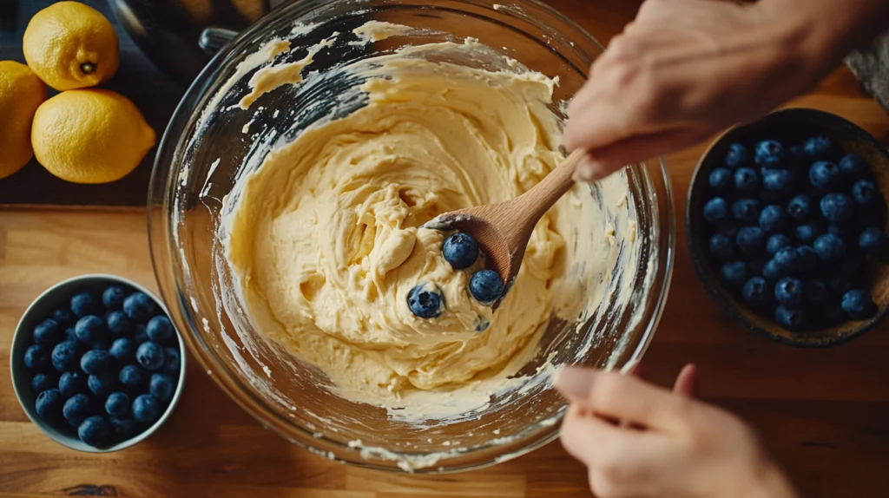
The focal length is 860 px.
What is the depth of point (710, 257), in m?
0.548
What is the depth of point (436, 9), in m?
0.521
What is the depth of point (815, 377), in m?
0.569
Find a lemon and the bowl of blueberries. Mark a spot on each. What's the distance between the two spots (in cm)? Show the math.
Lemon: at (89, 136), depth ≈ 53.8 cm
Bowl of blueberries: at (98, 363), depth ≈ 54.1 cm
Gap in the image plane ≈ 14.2 cm
Depth gap = 54.1 - 53.8 = 0.3 cm
Total distance = √(gap in the image plane² + depth gap²) = √(14.2² + 0.3²) = 14.2 cm
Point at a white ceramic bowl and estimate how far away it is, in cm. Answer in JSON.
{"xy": [26, 340], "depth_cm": 55.3}
